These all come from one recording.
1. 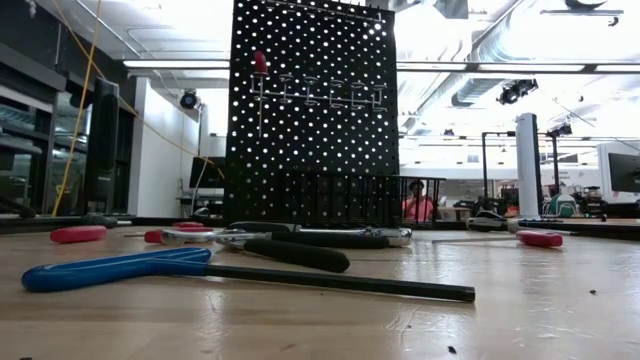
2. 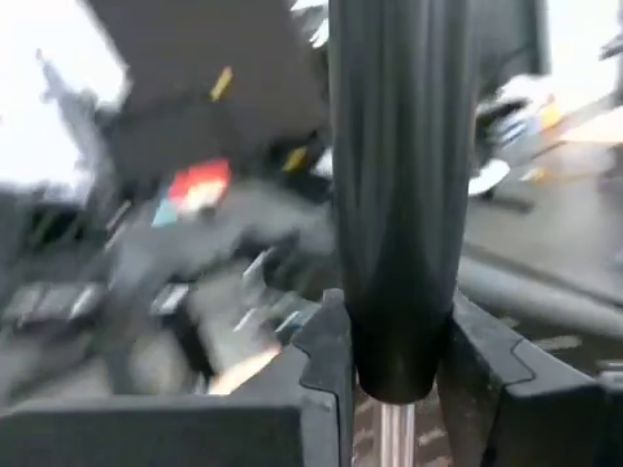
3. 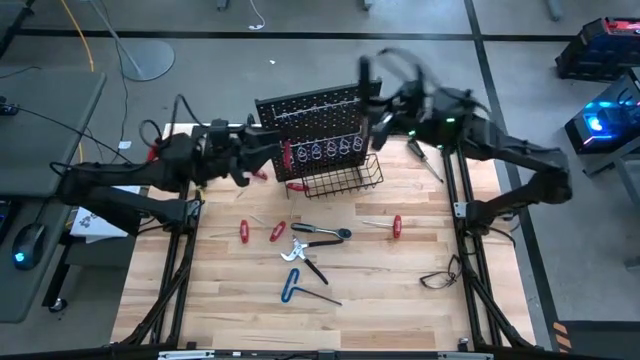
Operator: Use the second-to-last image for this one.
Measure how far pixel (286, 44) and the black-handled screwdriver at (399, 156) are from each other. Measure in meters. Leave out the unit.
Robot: 3.4
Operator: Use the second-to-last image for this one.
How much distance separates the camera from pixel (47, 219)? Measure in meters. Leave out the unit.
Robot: 0.3
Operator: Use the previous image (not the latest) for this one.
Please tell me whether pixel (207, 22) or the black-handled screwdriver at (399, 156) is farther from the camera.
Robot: pixel (207, 22)
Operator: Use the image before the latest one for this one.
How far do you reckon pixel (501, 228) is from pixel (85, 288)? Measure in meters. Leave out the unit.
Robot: 2.8
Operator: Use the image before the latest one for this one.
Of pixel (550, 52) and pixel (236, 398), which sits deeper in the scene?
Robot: pixel (550, 52)
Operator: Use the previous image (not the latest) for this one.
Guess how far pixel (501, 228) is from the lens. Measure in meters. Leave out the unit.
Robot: 2.7
